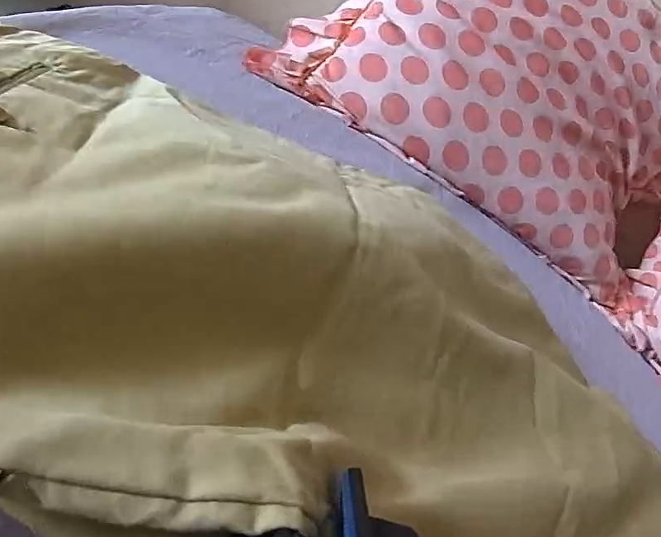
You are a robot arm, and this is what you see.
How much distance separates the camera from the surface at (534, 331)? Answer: ~11.9in
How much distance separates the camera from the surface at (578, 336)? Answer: ~16.4in
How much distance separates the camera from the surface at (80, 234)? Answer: ~5.1in
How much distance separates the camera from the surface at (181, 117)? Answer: ~8.9in
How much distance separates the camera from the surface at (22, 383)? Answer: ~4.0in
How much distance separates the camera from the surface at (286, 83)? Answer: ~17.1in
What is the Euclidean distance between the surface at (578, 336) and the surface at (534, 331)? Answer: ~5.9in
